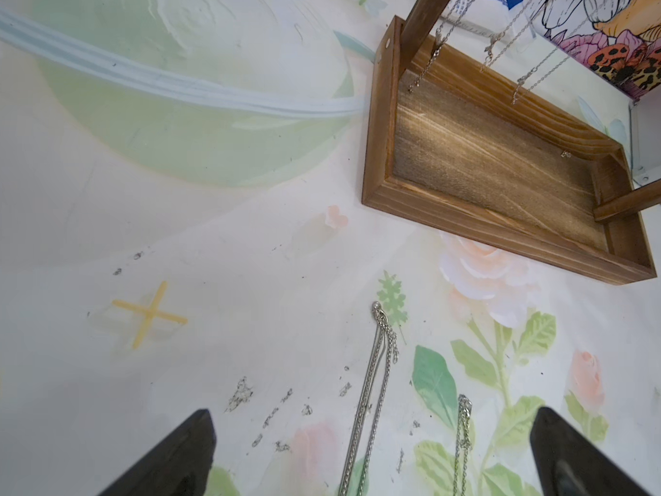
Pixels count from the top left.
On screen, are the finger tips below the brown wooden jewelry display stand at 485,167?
Yes
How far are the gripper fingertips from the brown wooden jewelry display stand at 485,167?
Approx. 266 millimetres
